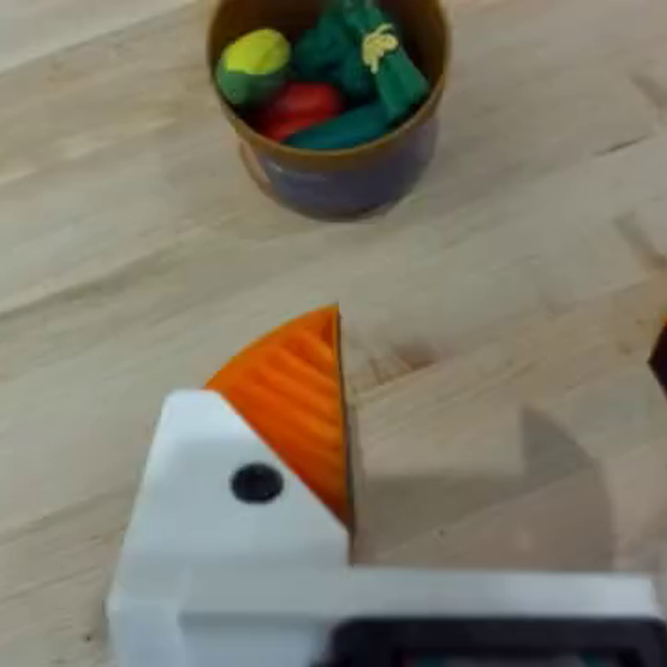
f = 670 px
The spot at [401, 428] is 0.083 m above the table.
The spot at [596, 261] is 0.015 m above the table.
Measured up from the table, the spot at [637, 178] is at 0.023 m.
